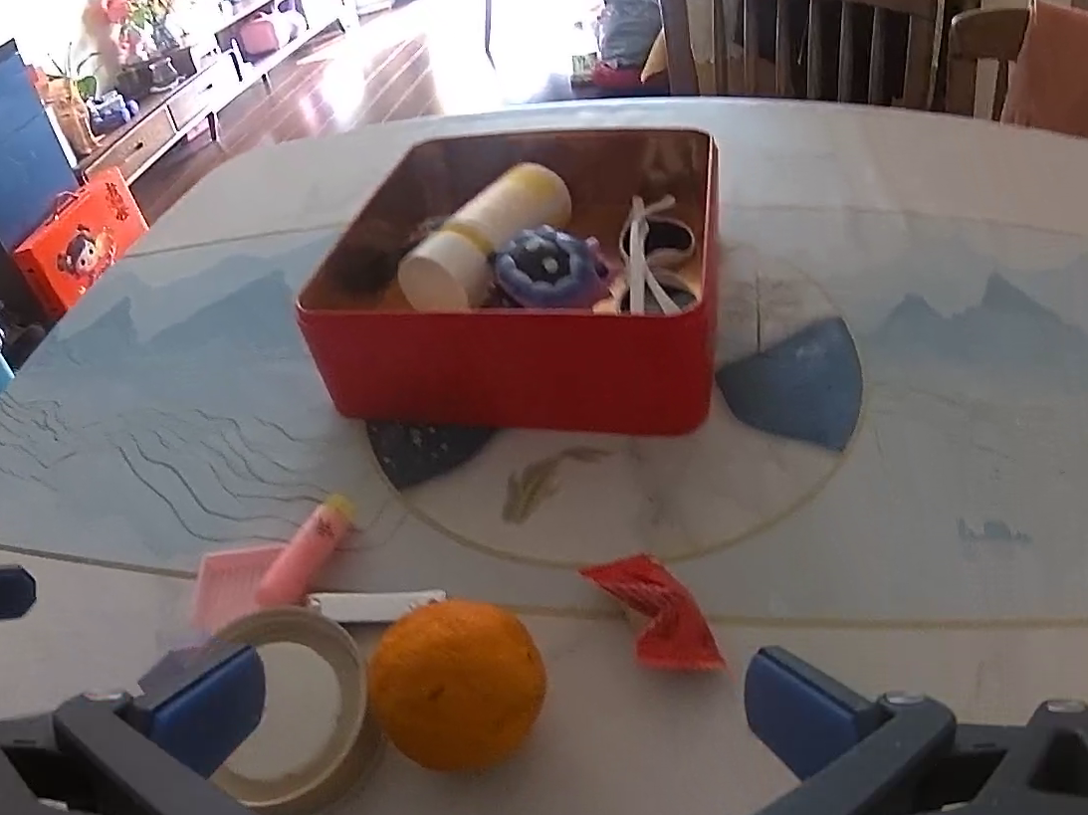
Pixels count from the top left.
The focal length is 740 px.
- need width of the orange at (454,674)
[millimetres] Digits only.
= 52
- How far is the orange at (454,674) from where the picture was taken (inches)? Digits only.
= 7.8
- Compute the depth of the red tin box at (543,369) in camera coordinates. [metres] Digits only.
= 0.297
